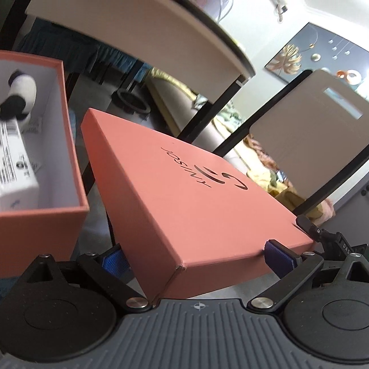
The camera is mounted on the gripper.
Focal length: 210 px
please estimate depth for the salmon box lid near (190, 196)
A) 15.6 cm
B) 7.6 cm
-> A
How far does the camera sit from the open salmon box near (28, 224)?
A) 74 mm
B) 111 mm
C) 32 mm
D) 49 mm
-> B
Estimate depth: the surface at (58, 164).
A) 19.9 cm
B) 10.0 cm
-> A
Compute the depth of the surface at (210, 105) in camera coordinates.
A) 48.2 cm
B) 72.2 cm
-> B
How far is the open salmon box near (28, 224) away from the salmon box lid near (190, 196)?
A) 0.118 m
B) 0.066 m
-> A
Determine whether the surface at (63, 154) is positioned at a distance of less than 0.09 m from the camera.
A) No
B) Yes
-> A
